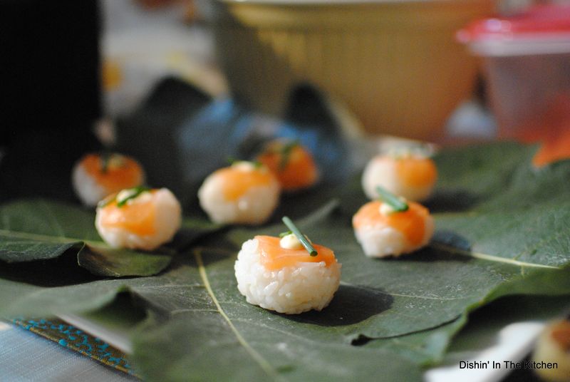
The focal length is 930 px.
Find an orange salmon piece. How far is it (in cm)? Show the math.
Location: (289, 256)
Edges: (259, 251), (335, 259)
Span in the image = sqrt((335 - 259)^2 + (259 - 251)^2) = 76 px
Real span: about 2.6 cm
Distance = focal length * real span / span in the image = 930 * 2.6 / 76 = 31.8 cm
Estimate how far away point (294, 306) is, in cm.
30.6
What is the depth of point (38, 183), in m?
0.435
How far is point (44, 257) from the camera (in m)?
0.317
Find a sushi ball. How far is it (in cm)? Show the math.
Location: (286, 274)
Edges: (234, 265), (338, 284)
Span in the image = sqrt((338 - 234)^2 + (284 - 265)^2) = 106 px
Real span: about 3.5 cm
Distance = focal length * real span / span in the image = 930 * 3.5 / 106 = 30.7 cm
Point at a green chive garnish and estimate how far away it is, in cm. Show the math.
Location: (300, 236)
Edges: (283, 217), (315, 255)
Span in the image = sqrt((315 - 283)^2 + (255 - 217)^2) = 50 px
Real span: about 1.7 cm
Distance = focal length * real span / span in the image = 930 * 1.7 / 50 = 31.6 cm
